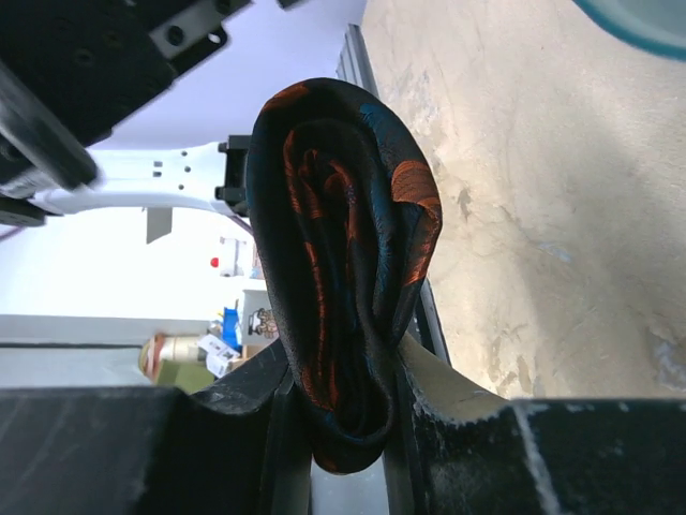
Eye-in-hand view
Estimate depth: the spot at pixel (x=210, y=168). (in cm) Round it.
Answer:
about 40 cm
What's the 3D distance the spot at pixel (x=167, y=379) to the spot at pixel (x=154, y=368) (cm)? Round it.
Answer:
about 10 cm
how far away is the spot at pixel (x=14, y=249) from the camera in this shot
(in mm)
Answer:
about 2290 mm
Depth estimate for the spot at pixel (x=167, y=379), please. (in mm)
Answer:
about 2324 mm
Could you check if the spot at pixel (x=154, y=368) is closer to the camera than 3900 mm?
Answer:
yes
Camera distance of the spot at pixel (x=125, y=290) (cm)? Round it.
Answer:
about 238 cm
